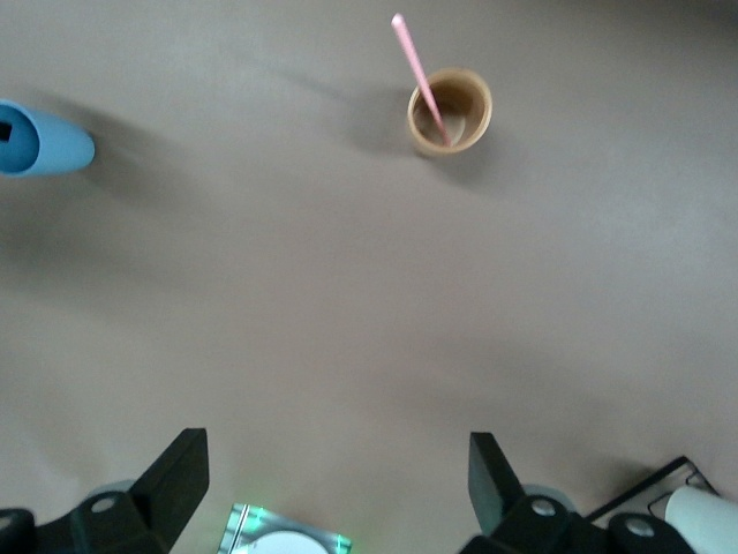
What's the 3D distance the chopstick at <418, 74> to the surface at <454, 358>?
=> roughly 37.7 cm
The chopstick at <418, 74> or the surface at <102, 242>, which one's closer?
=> Should be the chopstick at <418, 74>.
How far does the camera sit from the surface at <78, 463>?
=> Roughly 67.9 cm.
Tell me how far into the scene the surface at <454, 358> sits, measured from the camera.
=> The depth is 62.6 cm.
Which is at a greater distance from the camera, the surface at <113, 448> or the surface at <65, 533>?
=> The surface at <113, 448> is the more distant one.
